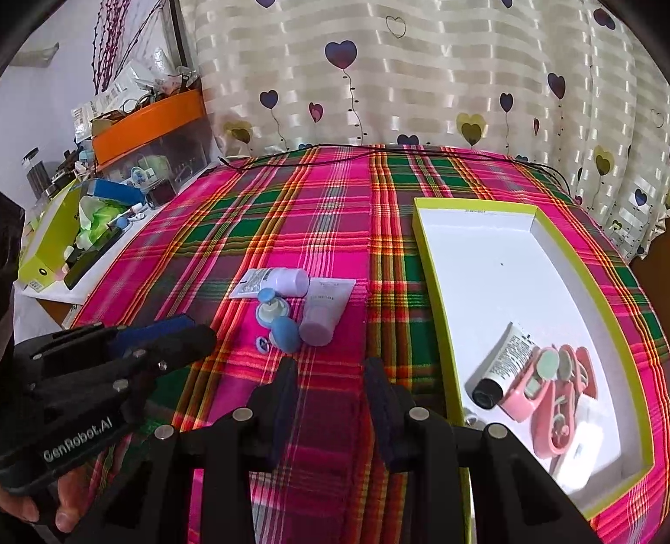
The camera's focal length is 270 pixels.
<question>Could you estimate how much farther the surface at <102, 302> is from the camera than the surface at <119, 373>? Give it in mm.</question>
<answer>178 mm</answer>
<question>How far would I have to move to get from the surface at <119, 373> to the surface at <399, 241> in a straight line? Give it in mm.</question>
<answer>244 mm</answer>
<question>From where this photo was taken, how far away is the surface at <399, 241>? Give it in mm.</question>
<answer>254 mm</answer>
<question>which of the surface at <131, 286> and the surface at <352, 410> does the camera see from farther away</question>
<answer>the surface at <131, 286></answer>
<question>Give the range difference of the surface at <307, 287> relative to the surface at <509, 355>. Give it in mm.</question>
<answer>78 mm</answer>
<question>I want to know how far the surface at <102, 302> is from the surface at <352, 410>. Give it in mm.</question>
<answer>345 mm</answer>
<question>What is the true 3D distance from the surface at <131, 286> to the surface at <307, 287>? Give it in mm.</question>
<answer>243 mm</answer>
